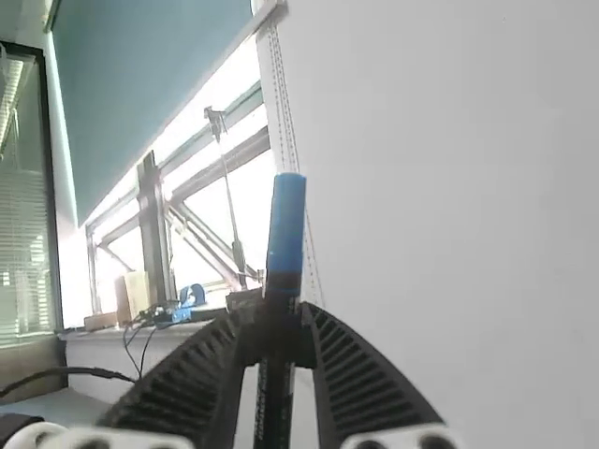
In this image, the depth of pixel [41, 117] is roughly 2.451 m.
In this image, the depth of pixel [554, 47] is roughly 0.444 m.
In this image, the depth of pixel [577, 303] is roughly 0.441 m.
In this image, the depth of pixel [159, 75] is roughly 1.221 m.
